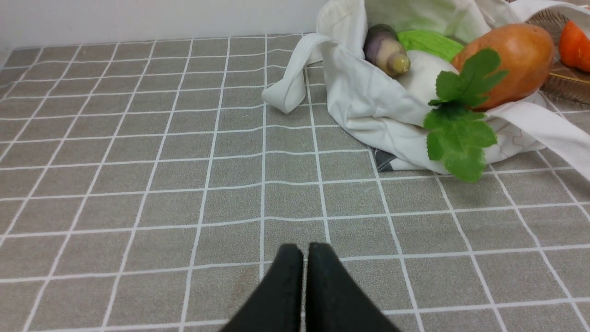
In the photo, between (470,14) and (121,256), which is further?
(470,14)

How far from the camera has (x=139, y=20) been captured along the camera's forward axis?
1.737 feet

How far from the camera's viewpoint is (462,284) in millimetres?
270

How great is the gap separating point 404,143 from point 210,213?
6.46 inches

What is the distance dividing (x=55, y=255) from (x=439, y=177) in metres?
0.30

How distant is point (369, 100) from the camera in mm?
347

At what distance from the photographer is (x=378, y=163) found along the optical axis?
353mm

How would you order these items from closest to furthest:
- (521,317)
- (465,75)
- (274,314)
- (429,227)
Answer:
(274,314)
(521,317)
(465,75)
(429,227)

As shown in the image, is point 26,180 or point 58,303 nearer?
point 58,303

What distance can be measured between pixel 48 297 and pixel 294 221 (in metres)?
0.17

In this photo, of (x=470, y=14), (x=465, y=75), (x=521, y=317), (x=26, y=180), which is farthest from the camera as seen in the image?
(x=470, y=14)

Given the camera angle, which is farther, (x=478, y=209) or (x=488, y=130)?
(x=478, y=209)

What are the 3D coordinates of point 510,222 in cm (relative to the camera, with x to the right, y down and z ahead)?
(15.7, 3.8, 30.7)

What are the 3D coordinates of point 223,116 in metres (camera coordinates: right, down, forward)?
(-0.074, -0.055, 0.416)

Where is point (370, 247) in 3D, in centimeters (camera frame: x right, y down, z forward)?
(5.2, 5.4, 29.3)

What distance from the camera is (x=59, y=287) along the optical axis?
0.902 ft

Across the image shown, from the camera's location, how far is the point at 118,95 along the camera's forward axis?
450mm

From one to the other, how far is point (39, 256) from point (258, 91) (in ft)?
0.84

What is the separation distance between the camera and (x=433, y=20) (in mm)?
420

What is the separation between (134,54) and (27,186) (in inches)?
9.26

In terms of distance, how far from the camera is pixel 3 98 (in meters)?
0.45

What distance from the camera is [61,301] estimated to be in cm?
26.7

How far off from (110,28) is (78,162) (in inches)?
9.53
